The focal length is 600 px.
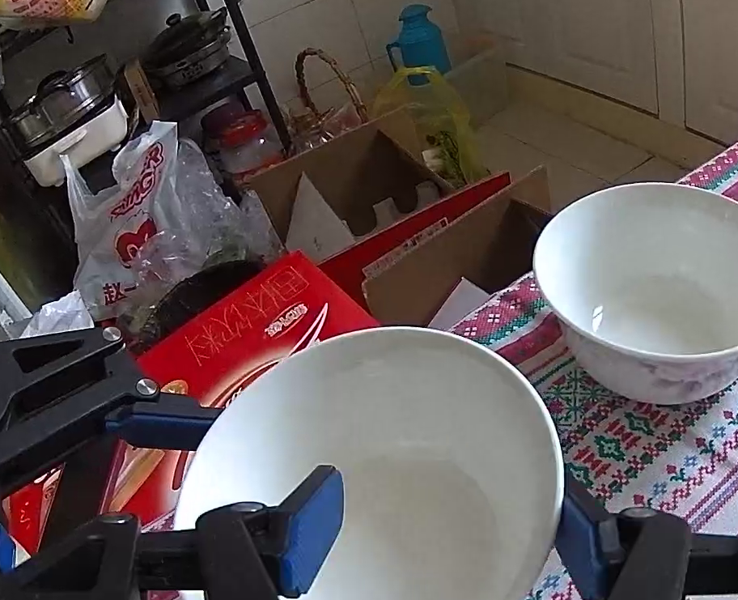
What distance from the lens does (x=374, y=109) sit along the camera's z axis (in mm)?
1263

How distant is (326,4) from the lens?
1.536m

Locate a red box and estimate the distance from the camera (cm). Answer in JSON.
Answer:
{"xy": [254, 322], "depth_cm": 60.1}

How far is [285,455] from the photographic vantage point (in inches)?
6.96

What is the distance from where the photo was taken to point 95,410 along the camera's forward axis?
17.9 cm

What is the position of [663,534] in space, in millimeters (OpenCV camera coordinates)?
(47, 38, 83)

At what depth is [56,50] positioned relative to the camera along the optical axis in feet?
4.214

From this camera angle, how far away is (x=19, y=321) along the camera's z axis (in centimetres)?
84.0

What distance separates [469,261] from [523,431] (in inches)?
24.45

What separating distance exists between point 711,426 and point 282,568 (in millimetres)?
201

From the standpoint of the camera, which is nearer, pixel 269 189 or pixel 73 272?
pixel 269 189

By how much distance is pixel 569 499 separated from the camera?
120 mm

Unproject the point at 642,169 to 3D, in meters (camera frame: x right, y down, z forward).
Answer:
(0.629, -0.315, 1.283)

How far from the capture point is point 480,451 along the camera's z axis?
6.34 inches

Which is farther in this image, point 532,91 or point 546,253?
point 532,91

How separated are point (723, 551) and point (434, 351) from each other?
0.341ft

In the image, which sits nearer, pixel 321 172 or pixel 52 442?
pixel 52 442

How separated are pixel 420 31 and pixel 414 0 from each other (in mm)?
218
